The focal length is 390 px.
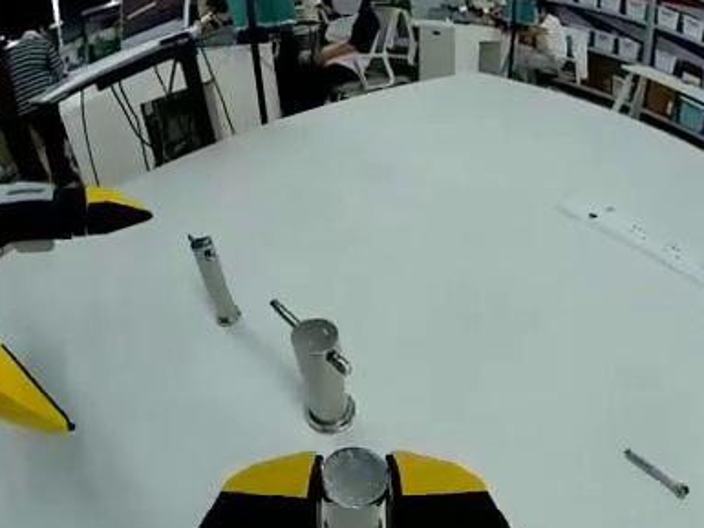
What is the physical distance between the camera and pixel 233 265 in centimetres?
29.6

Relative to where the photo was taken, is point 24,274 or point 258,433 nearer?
point 258,433

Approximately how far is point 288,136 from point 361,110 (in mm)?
153

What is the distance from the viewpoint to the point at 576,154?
0.47 m

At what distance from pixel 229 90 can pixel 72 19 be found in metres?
3.25

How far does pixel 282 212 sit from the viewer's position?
0.36 meters

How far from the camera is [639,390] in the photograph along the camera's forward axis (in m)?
0.18

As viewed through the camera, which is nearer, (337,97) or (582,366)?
(582,366)

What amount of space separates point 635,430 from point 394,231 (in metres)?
0.24

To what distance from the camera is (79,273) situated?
30.3cm

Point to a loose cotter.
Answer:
(655, 474)

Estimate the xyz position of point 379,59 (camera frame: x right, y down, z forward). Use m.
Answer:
(0.194, -1.359, 2.319)

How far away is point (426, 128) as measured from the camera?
531 millimetres

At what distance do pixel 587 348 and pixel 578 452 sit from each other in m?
0.08

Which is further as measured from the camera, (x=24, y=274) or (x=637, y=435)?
(x=24, y=274)

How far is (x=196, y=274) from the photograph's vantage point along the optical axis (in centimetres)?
29.0

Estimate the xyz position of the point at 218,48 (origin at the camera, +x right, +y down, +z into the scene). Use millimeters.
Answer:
(-702, -1180, 1779)

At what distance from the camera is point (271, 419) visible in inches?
7.48
